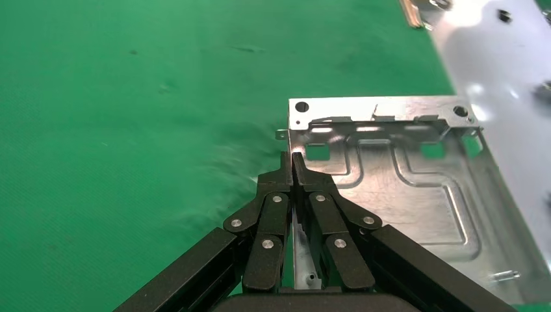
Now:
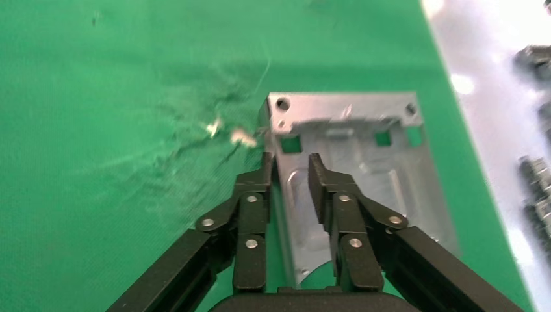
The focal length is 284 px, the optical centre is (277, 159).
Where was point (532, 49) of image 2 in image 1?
[547, 84]
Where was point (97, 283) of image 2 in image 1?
out of view
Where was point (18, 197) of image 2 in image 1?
[105, 248]
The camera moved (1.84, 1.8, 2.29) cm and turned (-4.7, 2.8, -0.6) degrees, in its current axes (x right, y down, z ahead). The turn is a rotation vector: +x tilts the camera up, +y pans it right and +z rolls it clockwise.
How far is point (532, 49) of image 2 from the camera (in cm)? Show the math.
Same point in image 1: (547, 84)
Lens distortion: small
Corrected for the turn = (547, 84) rotated by (4.7, -2.8, 0.6) degrees = (529, 65)
Parallax in y = 65 - 49 = 16 px
Pixels from centre = 65 - 159 = -94 px
Depth = (focal length * move down - pixels from centre * move ahead) / parallax = (284 * 1.8 - (-94) * 2.29) / 16 = (511.2 - (-215.26)) / 16 = 726.46 / 16 = 45.4 cm
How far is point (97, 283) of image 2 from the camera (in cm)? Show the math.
Same point in image 1: out of view, so can't triangulate
Depth by eye ~ 13.4 cm
